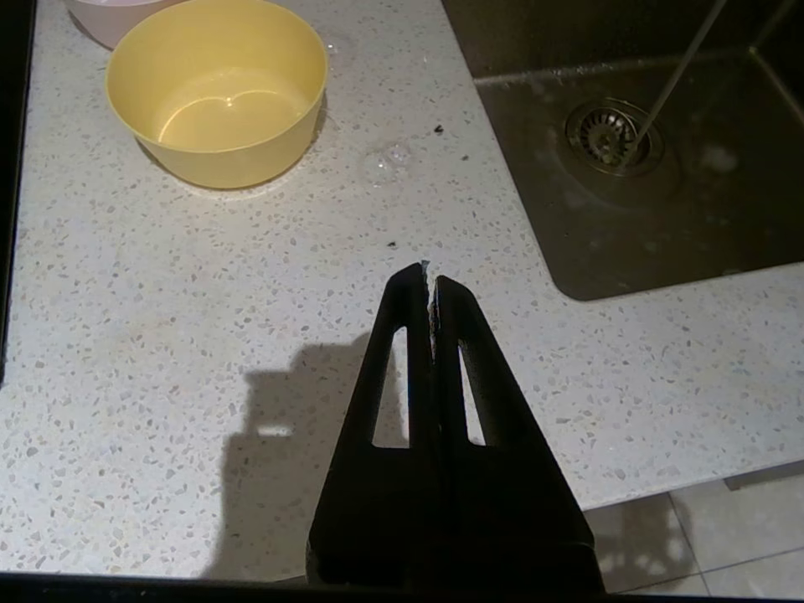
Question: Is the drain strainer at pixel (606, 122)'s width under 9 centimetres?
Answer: No.

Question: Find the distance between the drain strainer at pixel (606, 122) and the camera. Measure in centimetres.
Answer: 65.5 centimetres.

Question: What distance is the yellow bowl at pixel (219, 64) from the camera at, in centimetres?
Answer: It's 36.4 centimetres away.

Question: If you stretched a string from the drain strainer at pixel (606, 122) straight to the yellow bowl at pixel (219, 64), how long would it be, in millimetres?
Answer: They're about 485 millimetres apart.

